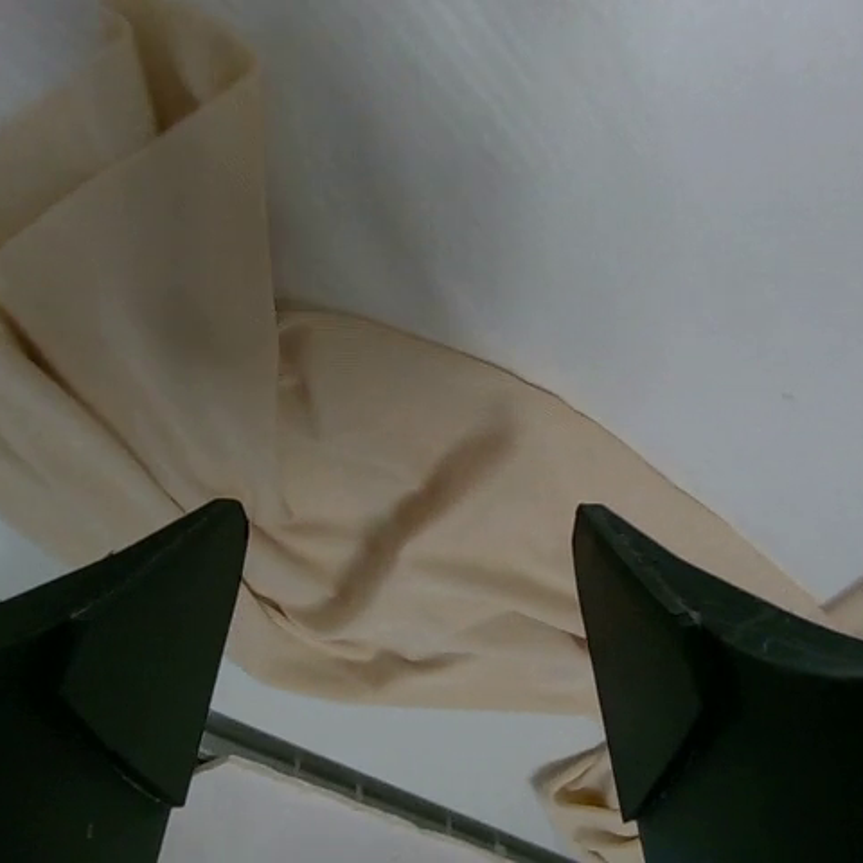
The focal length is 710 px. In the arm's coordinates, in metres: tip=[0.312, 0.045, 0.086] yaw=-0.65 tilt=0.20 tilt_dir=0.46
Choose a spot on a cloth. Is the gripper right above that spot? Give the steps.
Cloth: pixel (87, 355)
Where the gripper would land: (392, 345)
Gap right in the picture ≈ -0.087 m
Gap up in the picture ≈ -0.001 m
Picture right, in the arm's axes = (cos(yaw), sin(yaw)) = (cos(-0.65), sin(-0.65)) = (0.796, -0.605)
Picture up, in the arm's axes = (-sin(yaw), cos(yaw)) = (0.605, 0.796)
Move = gap right × picture right + gap up × picture up = -0.087 × (0.796, -0.605) + (-0.001) × (0.605, 0.796) = (-0.070, 0.052) m
Target = tip + move = (0.312, 0.045) + (-0.070, 0.052) = (0.242, 0.097) m
Length of the move = √((-0.070)² + 0.052²) = 0.087 m
Lined up (within 0.02 m)? 0.087 ≥ 0.02, so no
